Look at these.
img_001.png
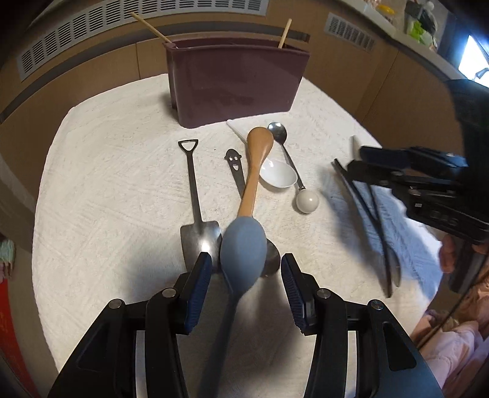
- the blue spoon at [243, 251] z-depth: 12.1 cm
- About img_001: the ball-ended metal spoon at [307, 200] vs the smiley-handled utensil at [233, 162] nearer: the ball-ended metal spoon
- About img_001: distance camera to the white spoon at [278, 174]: 19.1 cm
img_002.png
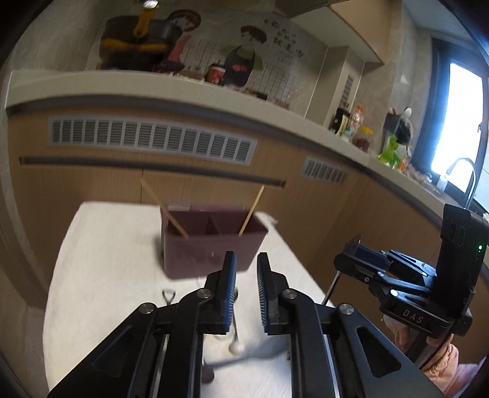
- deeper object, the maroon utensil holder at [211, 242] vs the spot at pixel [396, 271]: the maroon utensil holder at [211, 242]
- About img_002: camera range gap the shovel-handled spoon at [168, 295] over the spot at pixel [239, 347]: 4.2 cm
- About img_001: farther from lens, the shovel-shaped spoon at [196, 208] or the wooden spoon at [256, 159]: the wooden spoon
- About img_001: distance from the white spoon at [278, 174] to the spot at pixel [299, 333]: 15.0 cm
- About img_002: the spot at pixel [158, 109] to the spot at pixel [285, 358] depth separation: 13.3 cm
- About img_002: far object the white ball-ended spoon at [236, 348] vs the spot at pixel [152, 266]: the spot at pixel [152, 266]
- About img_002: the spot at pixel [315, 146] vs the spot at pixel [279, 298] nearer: the spot at pixel [279, 298]
